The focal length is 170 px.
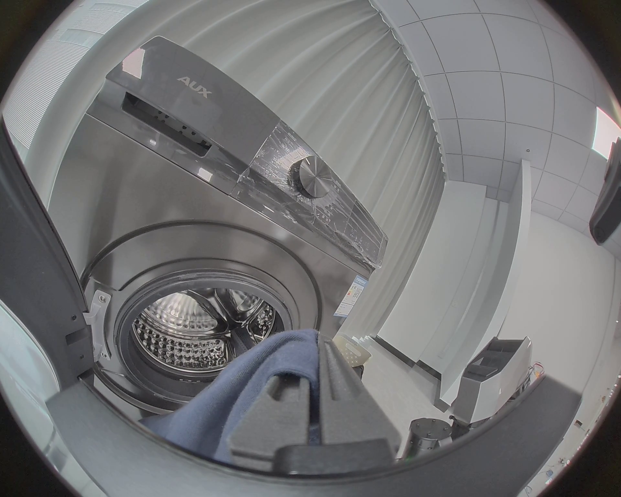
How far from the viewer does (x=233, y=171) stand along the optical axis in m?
0.17

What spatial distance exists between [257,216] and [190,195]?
0.08 m

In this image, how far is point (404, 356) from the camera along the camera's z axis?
1.85 meters

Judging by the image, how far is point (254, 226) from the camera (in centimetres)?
20.9

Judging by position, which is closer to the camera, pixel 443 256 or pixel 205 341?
pixel 205 341

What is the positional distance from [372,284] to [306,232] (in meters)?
1.55

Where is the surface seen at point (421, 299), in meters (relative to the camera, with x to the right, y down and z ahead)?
(1.554, 0.725, 2.026)

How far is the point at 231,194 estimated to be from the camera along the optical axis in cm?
18.0

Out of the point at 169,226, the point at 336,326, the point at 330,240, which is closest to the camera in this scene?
the point at 169,226

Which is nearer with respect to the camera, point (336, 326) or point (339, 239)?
point (339, 239)

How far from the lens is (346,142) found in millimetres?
885

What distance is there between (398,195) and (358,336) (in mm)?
1678

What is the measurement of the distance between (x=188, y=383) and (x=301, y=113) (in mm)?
1059

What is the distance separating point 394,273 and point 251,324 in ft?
5.72

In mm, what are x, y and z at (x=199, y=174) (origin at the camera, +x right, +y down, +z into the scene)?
(-118, -79, 152)

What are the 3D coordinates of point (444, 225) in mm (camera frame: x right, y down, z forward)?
(2057, -343, 2134)

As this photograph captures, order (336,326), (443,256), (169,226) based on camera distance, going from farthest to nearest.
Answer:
(443,256) > (336,326) > (169,226)

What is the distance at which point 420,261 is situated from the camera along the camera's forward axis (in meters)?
2.20

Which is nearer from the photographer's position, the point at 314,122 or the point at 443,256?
the point at 314,122

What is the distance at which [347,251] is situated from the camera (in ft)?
1.07

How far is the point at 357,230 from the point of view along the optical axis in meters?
0.32

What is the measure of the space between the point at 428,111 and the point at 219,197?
251.1 centimetres

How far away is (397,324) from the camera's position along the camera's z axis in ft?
6.86
